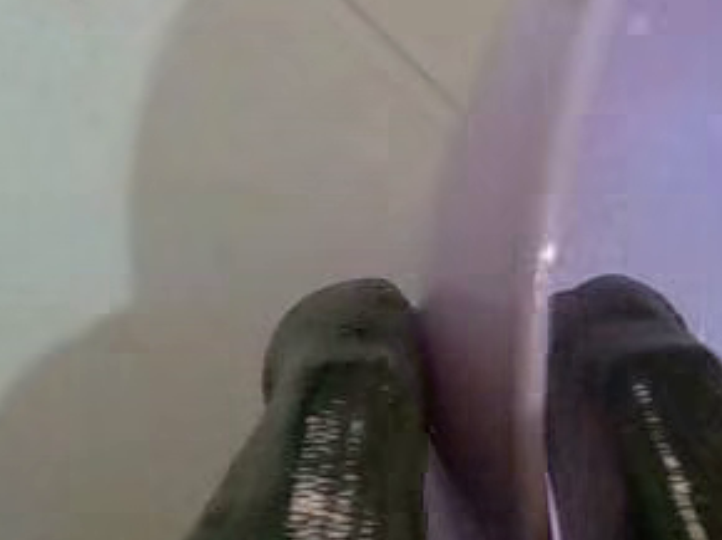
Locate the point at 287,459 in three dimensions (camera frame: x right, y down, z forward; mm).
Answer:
(-5, 13, 68)

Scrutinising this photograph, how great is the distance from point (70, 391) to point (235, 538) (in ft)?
0.163

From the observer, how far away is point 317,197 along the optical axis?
14.0 centimetres

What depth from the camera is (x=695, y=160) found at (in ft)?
0.458

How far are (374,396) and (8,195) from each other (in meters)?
0.059

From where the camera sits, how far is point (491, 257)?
0.086m

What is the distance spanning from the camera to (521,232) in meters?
0.083

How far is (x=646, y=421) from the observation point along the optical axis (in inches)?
2.75

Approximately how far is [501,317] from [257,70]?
73mm

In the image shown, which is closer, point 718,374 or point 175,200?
point 718,374

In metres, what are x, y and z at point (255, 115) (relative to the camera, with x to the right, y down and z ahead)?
(-0.015, -0.021, 0.140)

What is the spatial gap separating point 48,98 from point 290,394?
0.063 meters

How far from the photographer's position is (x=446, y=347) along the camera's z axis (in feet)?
0.300

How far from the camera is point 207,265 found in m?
0.124

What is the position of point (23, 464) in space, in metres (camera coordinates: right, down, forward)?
(-0.034, 0.020, 0.102)

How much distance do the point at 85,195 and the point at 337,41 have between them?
0.054m

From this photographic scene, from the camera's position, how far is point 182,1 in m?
0.139

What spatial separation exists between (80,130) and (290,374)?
56mm

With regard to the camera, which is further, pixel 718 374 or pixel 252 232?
pixel 252 232

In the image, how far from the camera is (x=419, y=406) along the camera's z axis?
2.92 inches
